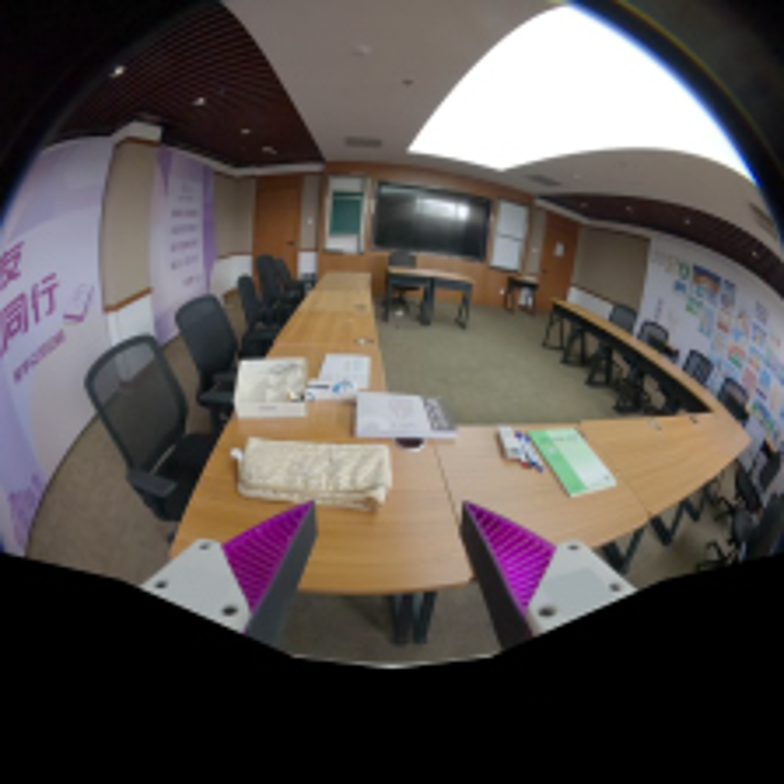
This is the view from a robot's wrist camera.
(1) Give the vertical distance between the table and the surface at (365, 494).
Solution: 26 mm
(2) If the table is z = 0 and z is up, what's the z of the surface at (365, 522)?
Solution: 0 mm
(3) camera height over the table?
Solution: 516 mm
